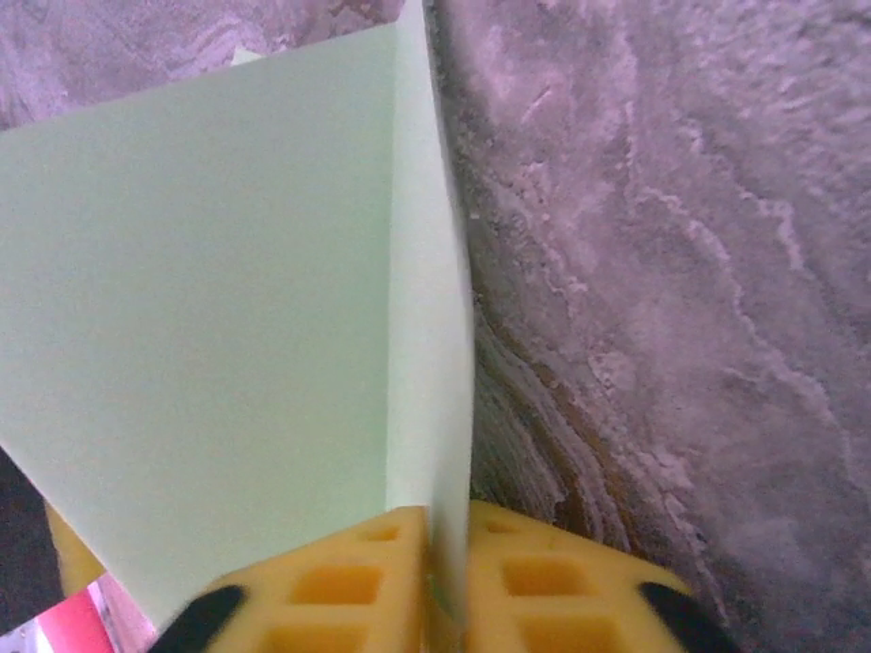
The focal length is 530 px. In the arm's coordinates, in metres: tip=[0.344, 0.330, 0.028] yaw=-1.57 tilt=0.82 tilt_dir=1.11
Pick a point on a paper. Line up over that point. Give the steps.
Paper: pixel (237, 323)
Where the gripper would land: (475, 511)
Offset right in the image: about -0.041 m
Offset up in the image: about 0.036 m
Image right, in the arm's axes = (cos(yaw), sin(yaw)) = (cos(-1.57), sin(-1.57)) = (0.001, -1.000)
Image up, in the arm's axes = (-sin(yaw), cos(yaw)) = (1.000, 0.001)
Move = offset right * image right + offset up * image up = -0.041 * (0.001, -1.000) + 0.036 * (1.000, 0.001) = (0.036, 0.041) m
Target = tip + move = (0.344, 0.330) + (0.036, 0.041) = (0.380, 0.371) m
Distance to move = sqrt(0.036^2 + 0.041^2) = 0.055 m
Lined up already (within 0.02 m)? 0.055 >= 0.02, so no
